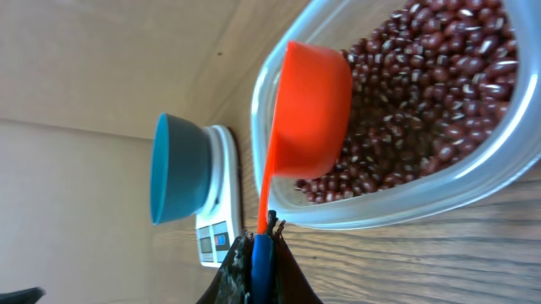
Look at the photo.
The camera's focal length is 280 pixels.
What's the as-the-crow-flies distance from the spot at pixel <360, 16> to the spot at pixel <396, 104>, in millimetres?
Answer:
approx 52 millimetres
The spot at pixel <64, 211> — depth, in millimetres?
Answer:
Looks like 1010 millimetres.
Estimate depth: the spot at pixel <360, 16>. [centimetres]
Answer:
I'd estimate 15.0 centimetres.
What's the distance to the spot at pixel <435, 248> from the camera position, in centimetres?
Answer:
Looks like 15.5 centimetres.
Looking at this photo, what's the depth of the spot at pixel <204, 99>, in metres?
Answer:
Its depth is about 0.618 metres.
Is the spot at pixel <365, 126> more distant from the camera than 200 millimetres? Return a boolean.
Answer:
false
